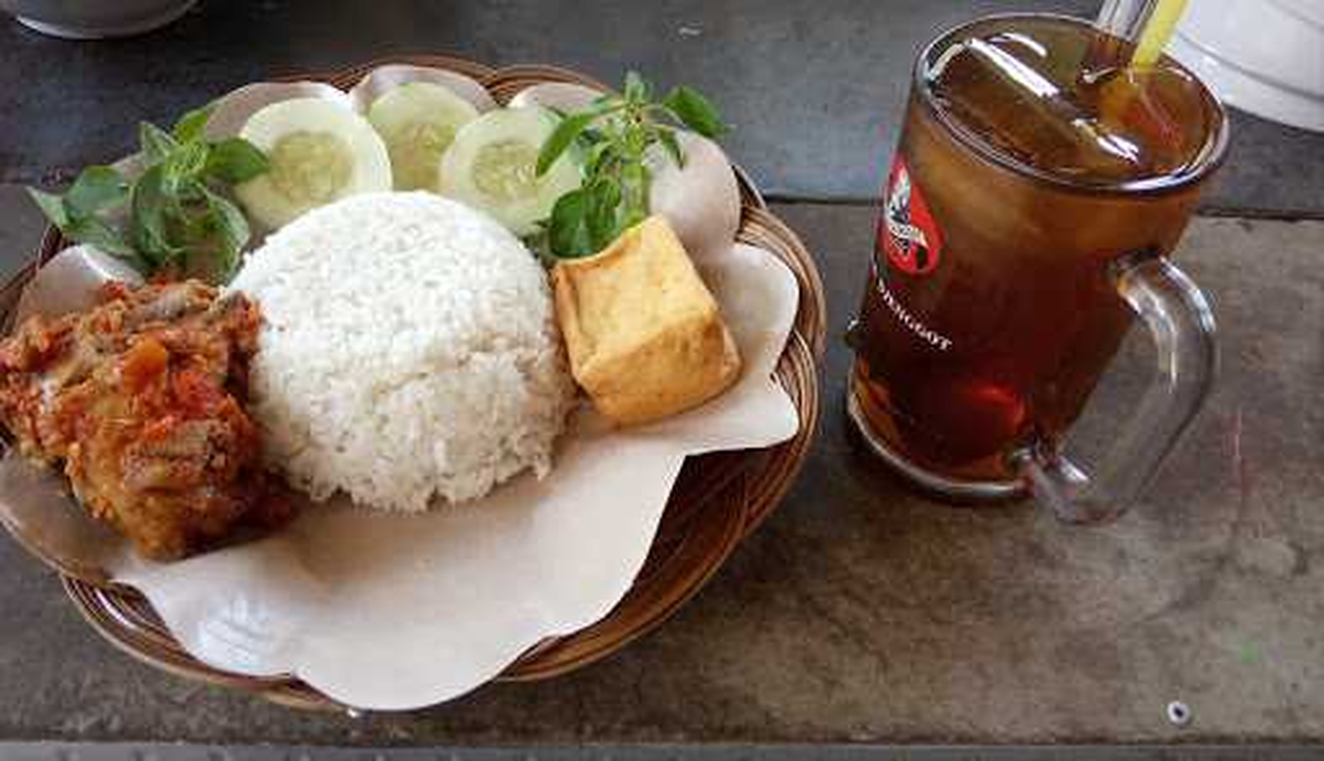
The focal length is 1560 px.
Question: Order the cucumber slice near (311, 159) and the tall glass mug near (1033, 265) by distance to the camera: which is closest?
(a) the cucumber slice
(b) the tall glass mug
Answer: (b) the tall glass mug

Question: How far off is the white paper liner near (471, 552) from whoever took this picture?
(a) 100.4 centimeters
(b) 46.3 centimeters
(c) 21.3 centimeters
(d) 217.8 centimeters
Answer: (b) 46.3 centimeters

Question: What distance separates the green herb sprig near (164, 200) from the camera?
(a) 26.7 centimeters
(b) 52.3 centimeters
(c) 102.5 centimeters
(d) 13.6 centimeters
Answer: (b) 52.3 centimeters

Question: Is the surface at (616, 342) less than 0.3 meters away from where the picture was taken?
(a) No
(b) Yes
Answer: (a) No

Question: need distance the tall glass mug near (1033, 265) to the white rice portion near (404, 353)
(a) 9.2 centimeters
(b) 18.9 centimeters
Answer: (b) 18.9 centimeters

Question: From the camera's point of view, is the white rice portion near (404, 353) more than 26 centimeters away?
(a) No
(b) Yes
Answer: (b) Yes

